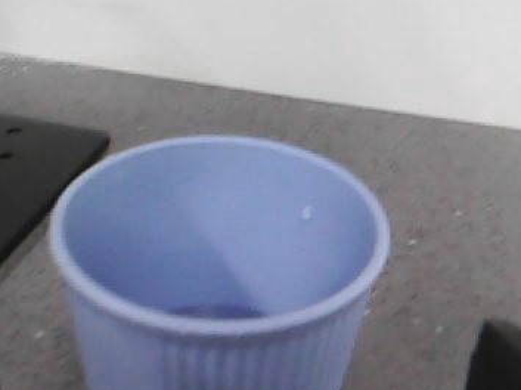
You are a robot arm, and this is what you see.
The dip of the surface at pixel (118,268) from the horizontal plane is 73°.
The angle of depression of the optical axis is 33°.
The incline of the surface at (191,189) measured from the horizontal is 72°.
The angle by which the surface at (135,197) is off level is 71°.
